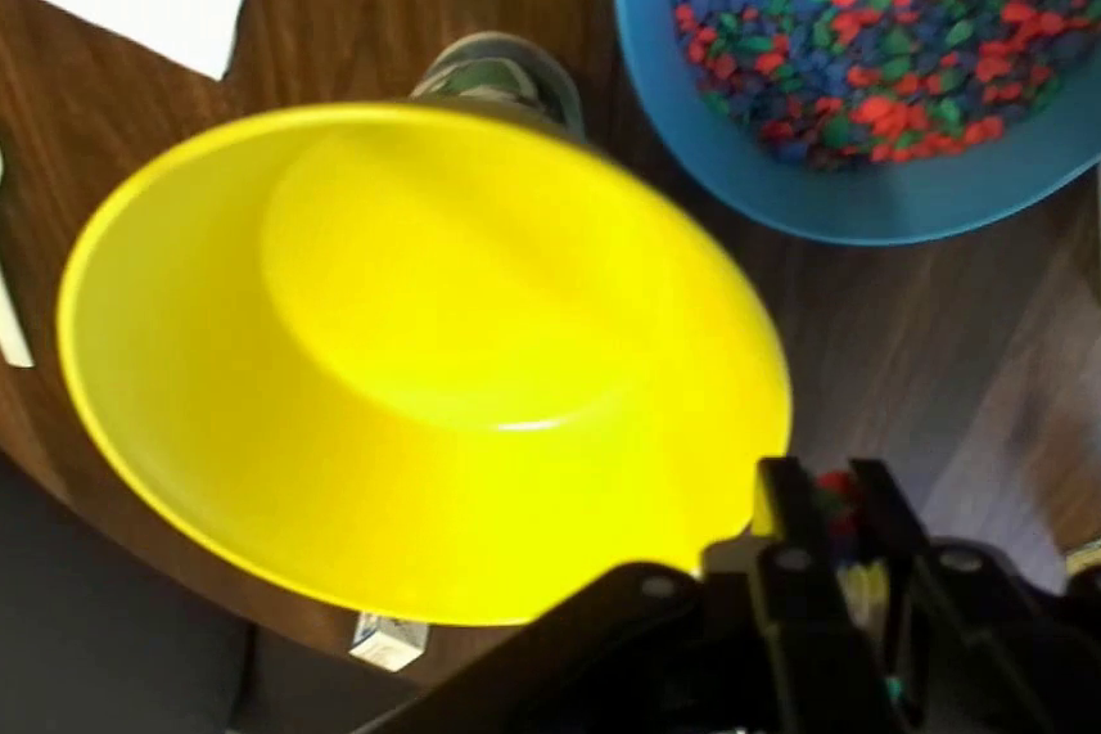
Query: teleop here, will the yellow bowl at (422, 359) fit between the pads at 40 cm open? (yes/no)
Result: Yes
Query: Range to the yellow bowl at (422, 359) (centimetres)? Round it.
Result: 31 cm
